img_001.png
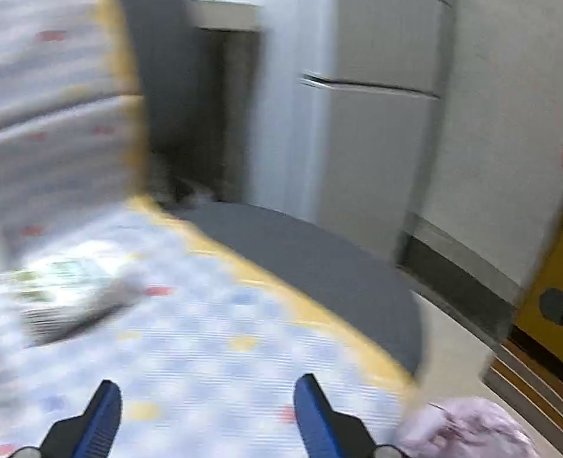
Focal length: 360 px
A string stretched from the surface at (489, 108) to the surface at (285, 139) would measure 64 cm.
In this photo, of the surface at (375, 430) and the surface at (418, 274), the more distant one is the surface at (418, 274).
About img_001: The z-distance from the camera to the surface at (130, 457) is 16 cm.
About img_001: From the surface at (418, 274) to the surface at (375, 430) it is 105 cm.
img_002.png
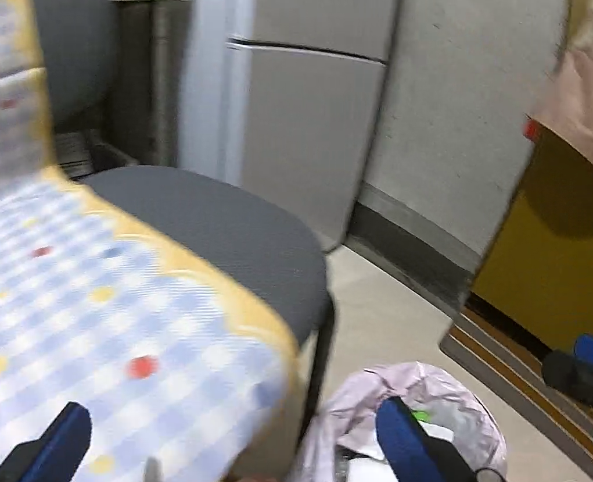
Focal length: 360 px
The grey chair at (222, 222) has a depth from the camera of 31 cm.
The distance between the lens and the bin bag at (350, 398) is 39 cm.
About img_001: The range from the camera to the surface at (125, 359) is 23 cm.
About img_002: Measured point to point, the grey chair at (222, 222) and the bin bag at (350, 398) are 25 cm apart.
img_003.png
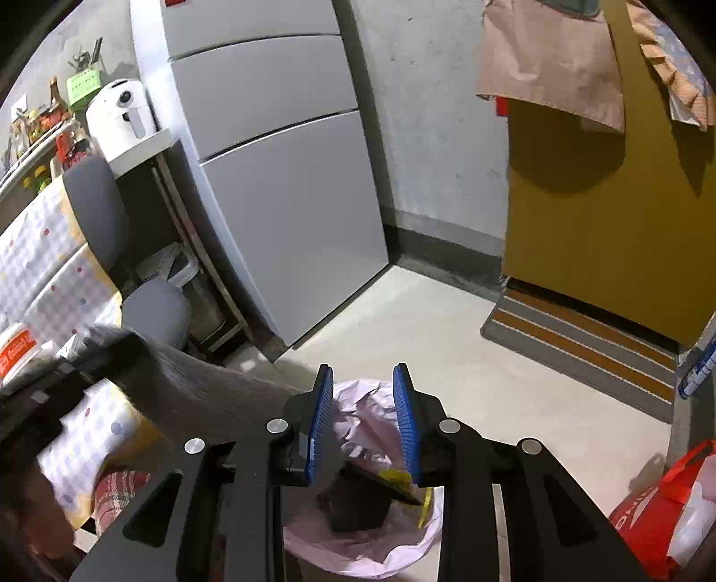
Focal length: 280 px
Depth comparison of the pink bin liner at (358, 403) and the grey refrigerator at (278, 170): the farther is the grey refrigerator.
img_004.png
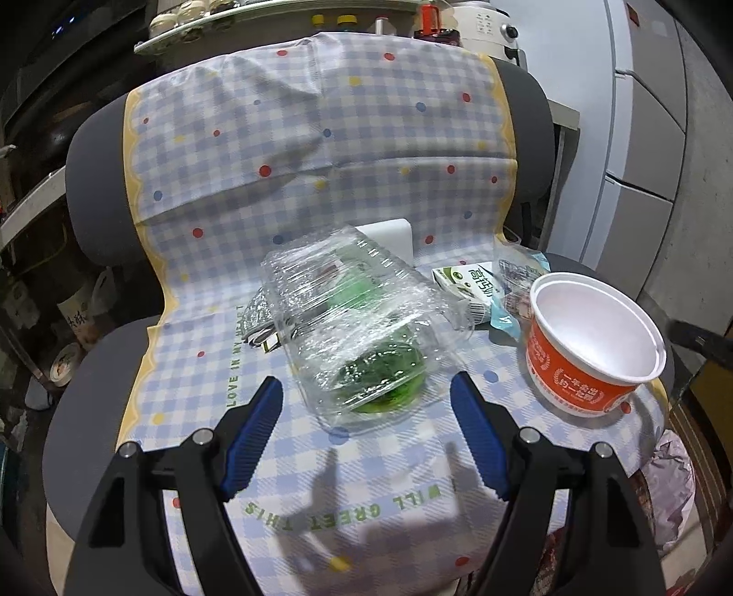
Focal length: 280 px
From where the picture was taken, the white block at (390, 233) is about 35 cm away.
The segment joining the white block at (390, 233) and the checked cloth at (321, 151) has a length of 14 cm.
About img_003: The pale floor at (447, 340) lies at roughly 76 cm from the camera.
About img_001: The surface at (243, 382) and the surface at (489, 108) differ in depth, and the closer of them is the surface at (243, 382).
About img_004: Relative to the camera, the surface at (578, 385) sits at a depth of 16 cm.
